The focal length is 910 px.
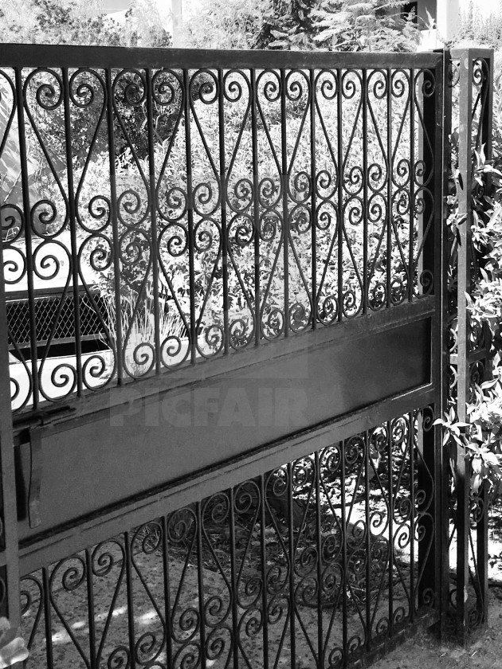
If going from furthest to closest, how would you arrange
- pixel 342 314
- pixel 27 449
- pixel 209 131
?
1. pixel 209 131
2. pixel 342 314
3. pixel 27 449

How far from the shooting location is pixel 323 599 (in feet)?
12.7

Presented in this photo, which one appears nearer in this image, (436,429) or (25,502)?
(25,502)

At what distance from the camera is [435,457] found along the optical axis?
3645mm

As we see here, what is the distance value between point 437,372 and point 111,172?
5.69 ft

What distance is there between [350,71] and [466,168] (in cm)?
69

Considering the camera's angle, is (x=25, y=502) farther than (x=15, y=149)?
No

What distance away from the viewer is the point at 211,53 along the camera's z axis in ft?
8.11

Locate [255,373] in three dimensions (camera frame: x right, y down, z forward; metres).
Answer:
(0.01, 0.12, 2.83)

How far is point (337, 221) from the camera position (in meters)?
3.11

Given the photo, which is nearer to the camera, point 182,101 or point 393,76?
point 182,101

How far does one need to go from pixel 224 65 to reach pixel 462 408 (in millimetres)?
1734

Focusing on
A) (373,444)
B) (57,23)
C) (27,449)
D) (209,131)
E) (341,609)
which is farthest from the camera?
(57,23)

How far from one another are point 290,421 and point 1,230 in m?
1.32

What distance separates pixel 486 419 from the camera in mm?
3556

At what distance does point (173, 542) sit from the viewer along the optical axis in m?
4.91

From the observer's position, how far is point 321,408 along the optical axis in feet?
10.2

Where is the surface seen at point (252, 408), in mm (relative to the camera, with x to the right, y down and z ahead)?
(5, 229, 2855)

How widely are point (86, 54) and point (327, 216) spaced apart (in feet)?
3.86

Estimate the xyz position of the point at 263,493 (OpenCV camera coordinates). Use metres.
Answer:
(0.04, 0.50, 2.96)

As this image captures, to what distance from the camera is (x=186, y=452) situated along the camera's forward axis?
2659 millimetres

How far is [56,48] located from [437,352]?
1.98 m

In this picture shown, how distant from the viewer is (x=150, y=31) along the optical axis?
2957cm
